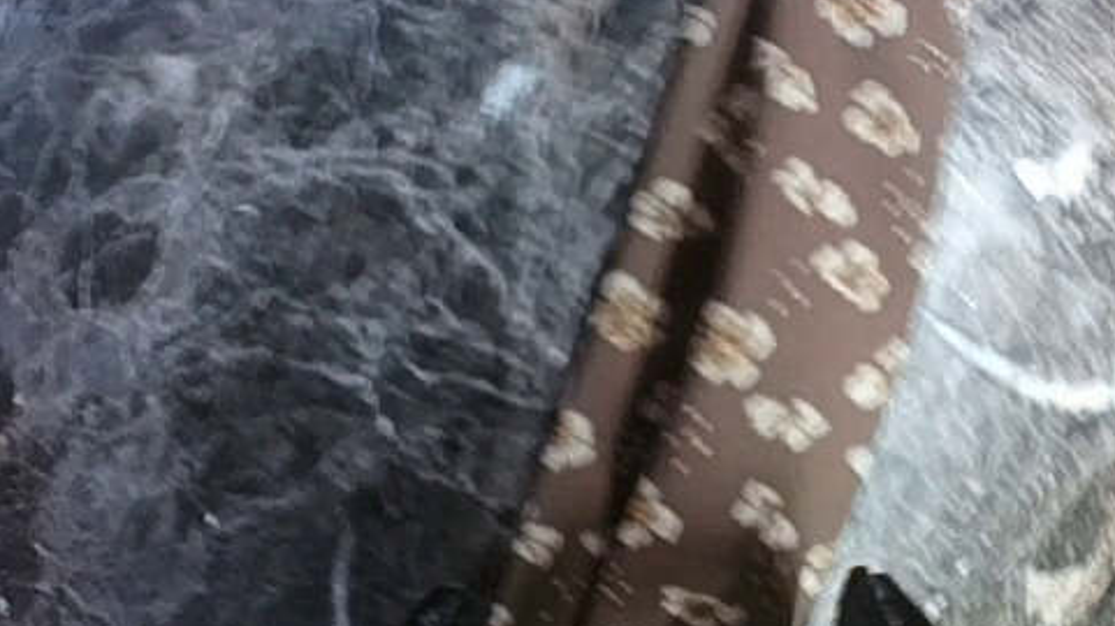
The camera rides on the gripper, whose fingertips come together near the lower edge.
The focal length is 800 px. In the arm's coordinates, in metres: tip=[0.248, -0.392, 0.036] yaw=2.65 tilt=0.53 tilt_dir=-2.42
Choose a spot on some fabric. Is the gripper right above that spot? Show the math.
Fabric: at (740, 358)
Where the gripper would land: (645, 580)
Offset right in the picture ~ 0.014 m
Offset up in the picture ~ 0.033 m
Picture right, in the arm's axes = (cos(yaw), sin(yaw)) = (cos(2.65), sin(2.65)) = (-0.882, 0.472)
Picture up, in the arm's axes = (-sin(yaw), cos(yaw)) = (-0.472, -0.882)
Move = offset right * picture right + offset up * picture up = 0.014 * (-0.882, 0.472) + 0.033 * (-0.472, -0.882) = (-0.028, -0.022) m
Goal = tip + move = (0.248, -0.392) + (-0.028, -0.022) = (0.220, -0.414) m
Length of the move = sqrt((-0.028)**2 + (-0.022)**2) = 0.036 m
Lined up (within 0.02 m)? 0.036 >= 0.02, so no
